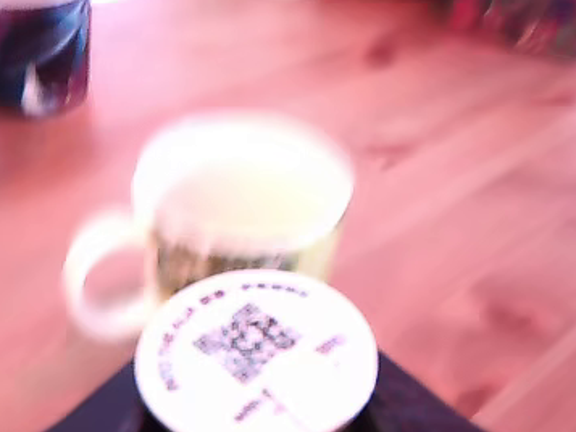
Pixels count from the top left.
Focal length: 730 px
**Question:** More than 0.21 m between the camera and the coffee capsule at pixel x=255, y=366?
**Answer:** No

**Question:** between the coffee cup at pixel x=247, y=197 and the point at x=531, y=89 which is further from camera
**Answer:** My answer is the point at x=531, y=89.

